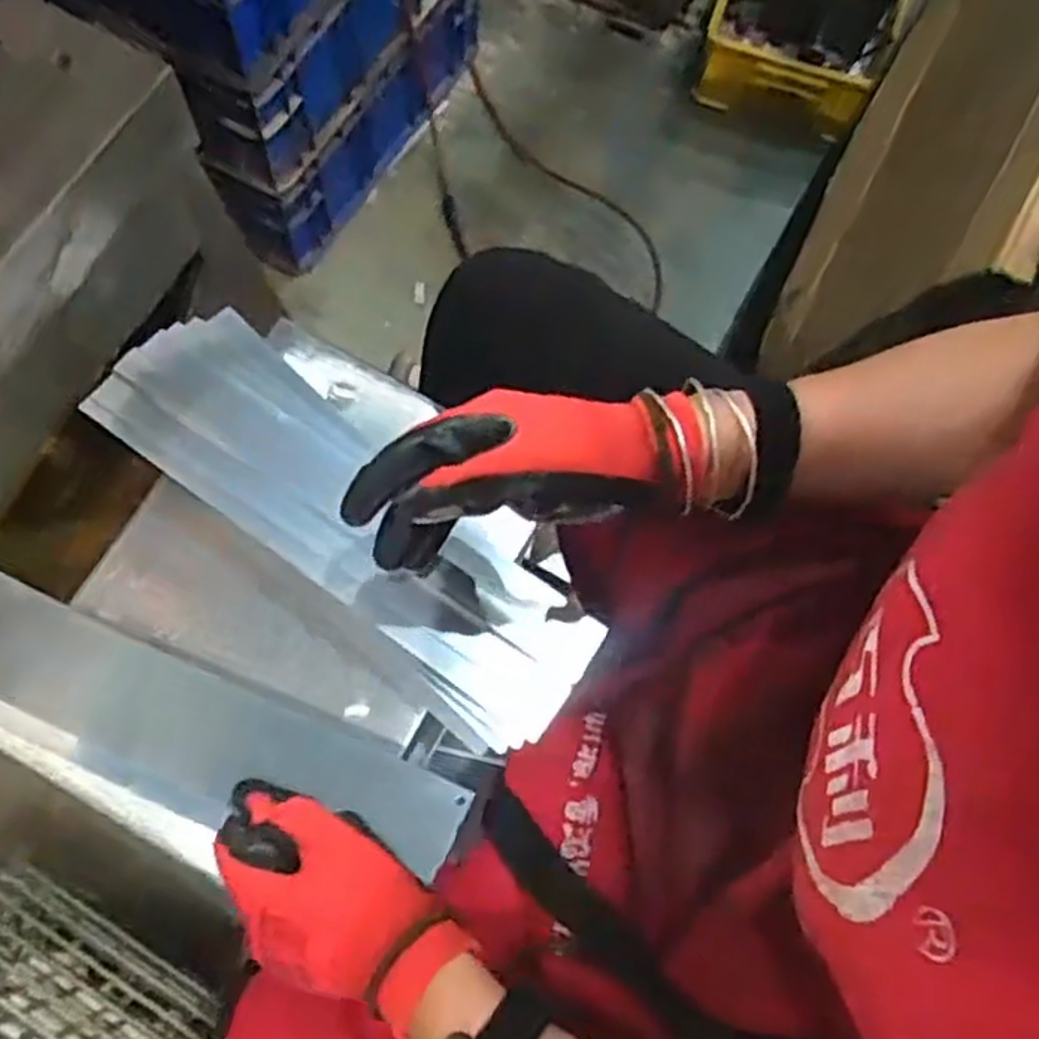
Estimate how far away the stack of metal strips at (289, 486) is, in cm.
55.1
